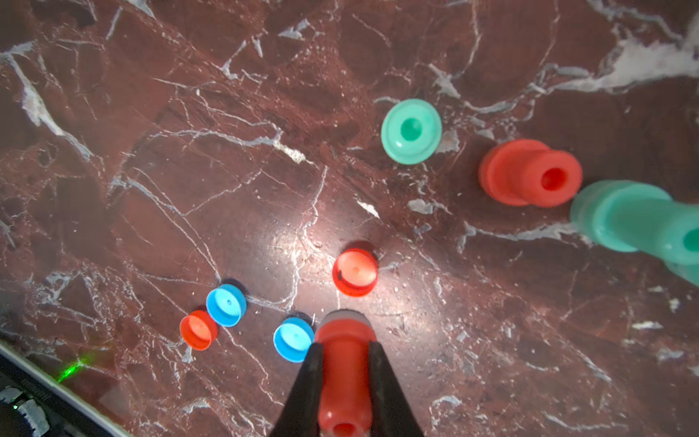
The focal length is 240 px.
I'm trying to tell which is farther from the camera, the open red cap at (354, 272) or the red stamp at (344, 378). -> open red cap
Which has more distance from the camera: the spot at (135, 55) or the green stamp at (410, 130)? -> spot at (135, 55)
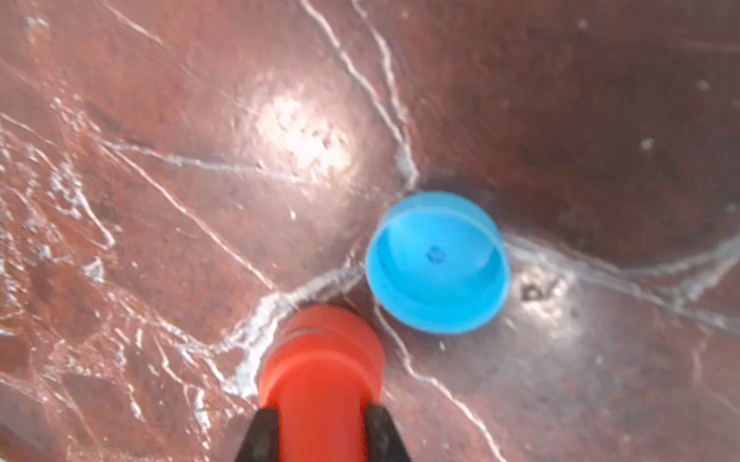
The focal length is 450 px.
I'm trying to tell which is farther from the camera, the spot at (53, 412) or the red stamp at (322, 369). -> spot at (53, 412)
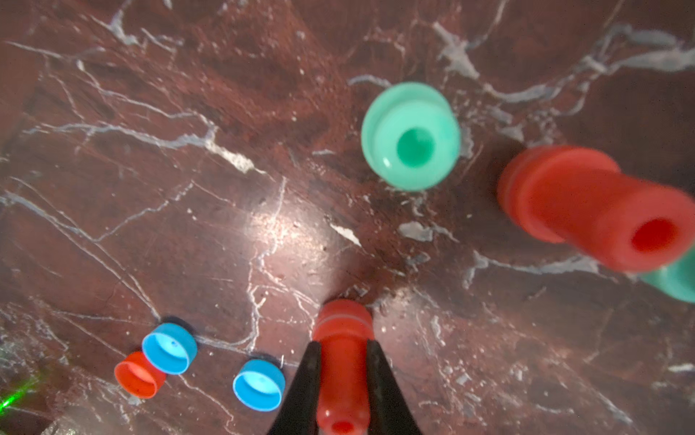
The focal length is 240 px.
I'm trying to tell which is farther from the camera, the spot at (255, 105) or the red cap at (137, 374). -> red cap at (137, 374)
